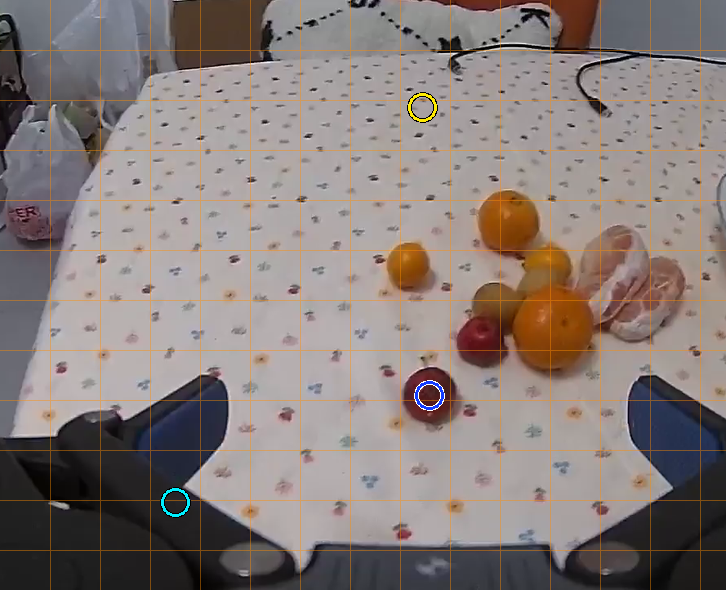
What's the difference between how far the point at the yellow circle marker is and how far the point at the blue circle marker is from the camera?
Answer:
23.5 cm behind.
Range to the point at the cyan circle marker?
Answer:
7.5 cm or so.
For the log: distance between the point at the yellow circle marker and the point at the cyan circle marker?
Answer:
Somewhere around 48.6 cm.
